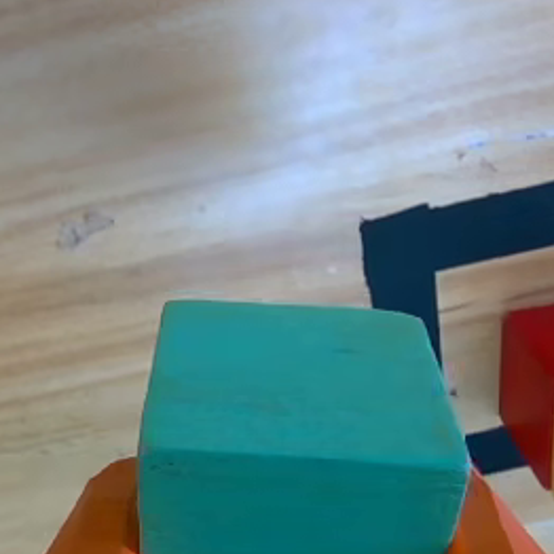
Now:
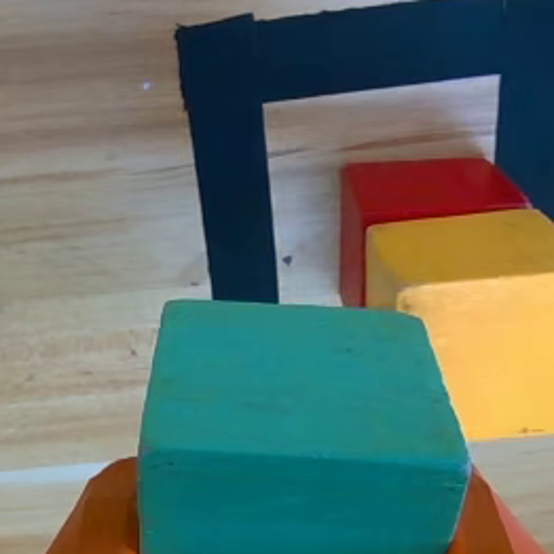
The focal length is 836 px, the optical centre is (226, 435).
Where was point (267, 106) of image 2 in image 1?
[439, 273]
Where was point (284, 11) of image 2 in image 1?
[455, 198]
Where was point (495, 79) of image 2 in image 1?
out of view
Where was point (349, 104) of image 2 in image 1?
[511, 264]
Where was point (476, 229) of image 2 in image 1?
out of view
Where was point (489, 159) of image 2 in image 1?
out of view
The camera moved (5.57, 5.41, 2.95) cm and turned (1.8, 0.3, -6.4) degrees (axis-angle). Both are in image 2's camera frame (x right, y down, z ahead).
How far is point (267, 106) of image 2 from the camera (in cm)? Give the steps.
In image 1: (439, 273)
Lens distortion: small
Corrected for the turn = (439, 273) rotated by (-1.8, -0.3, 6.4) degrees = (448, 325)
Disparity in y = 325 - 106 = 219 px
Pixels from centre = 325 - 435 = -110 px
Depth = (focal length * move down - pixels from centre * move ahead) / disparity = (836 * 5.41 - (-110) * 2.95) / 219 = (4522.76 - (-324.5)) / 219 = 4847.26 / 219 = 22.1 cm
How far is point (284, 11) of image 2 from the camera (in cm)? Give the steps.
In image 1: (455, 198)
Lens distortion: small
Corrected for the turn = (455, 198) rotated by (-1.8, -0.3, 6.4) degrees = (472, 253)
Disparity in y = 253 - 11 = 242 px
Pixels from centre = 253 - 435 = -182 px
Depth = (focal length * move down - pixels from centre * move ahead) / disparity = (836 * 5.41 - (-182) * 2.95) / 242 = (4522.76 - (-536.9)) / 242 = 5059.66 / 242 = 20.9 cm
